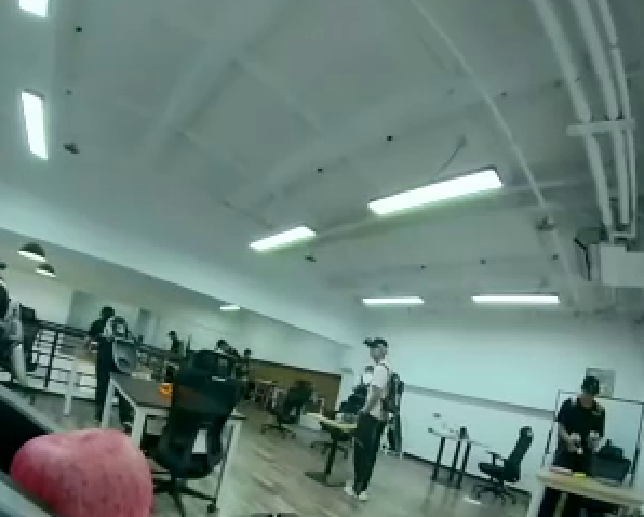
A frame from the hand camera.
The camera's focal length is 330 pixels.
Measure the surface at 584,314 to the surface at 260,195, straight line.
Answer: It's about 5.71 meters.
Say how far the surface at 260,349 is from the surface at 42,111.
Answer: Best guess: 5.05 meters.
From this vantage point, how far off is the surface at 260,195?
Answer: Approximately 4.97 meters.
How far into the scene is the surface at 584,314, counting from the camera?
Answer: Maybe 4.87 meters.
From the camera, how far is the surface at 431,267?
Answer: Around 5.69 meters.
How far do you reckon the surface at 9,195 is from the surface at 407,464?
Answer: Close to 7.97 meters.
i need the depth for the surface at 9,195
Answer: 3.62 meters from the camera.
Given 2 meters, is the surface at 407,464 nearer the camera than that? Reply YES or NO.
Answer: NO
